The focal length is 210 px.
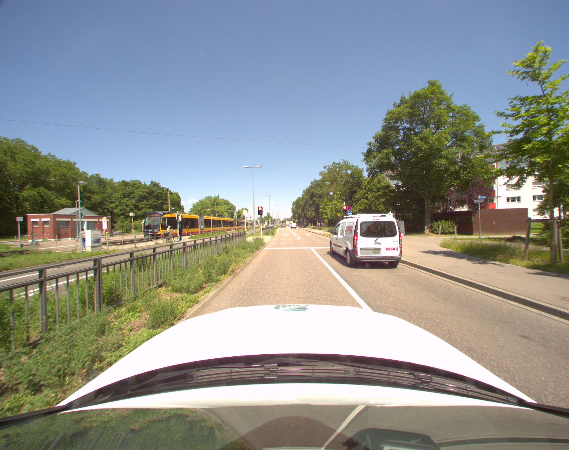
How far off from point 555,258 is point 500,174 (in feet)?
9.68

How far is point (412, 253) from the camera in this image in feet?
29.9

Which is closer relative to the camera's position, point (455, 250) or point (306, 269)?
point (306, 269)

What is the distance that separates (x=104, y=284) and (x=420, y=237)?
1919 cm

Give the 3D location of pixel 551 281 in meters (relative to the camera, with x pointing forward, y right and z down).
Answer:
(4.68, 5.79, 1.25)

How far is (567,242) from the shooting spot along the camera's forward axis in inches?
341

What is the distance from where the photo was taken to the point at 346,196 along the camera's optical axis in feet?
162

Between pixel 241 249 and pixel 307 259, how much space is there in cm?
357

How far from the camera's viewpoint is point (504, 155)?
704 cm

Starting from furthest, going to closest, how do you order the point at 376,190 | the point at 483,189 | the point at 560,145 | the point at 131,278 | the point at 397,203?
the point at 376,190 → the point at 483,189 → the point at 397,203 → the point at 560,145 → the point at 131,278

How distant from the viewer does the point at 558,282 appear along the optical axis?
463 cm

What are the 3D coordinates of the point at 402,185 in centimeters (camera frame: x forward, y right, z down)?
(2213, 1184, -388)

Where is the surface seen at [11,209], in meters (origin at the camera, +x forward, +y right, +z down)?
(51.53, -66.99, -3.35)

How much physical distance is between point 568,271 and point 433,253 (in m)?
3.77

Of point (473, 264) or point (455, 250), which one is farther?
point (455, 250)

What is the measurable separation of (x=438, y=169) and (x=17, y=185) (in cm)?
7725

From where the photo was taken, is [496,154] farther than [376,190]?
No

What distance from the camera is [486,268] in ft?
19.8

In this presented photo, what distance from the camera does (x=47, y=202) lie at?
2041 inches

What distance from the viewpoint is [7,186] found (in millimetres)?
48424

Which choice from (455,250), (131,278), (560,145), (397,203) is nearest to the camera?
(131,278)

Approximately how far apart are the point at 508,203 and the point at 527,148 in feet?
180

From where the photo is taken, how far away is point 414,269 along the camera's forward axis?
270 inches
